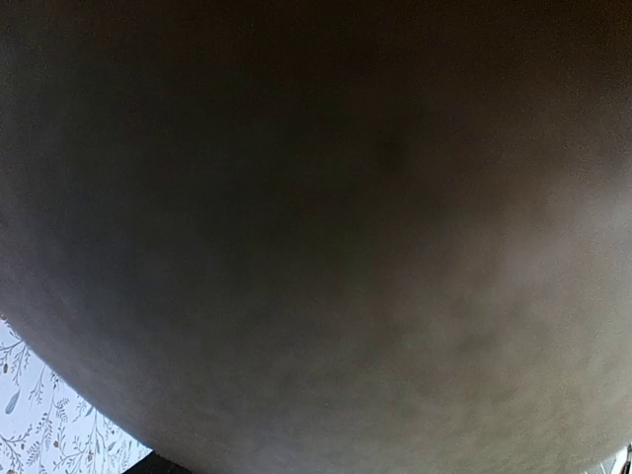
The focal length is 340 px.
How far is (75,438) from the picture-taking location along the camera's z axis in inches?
10.52

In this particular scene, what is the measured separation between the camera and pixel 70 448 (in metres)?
0.254
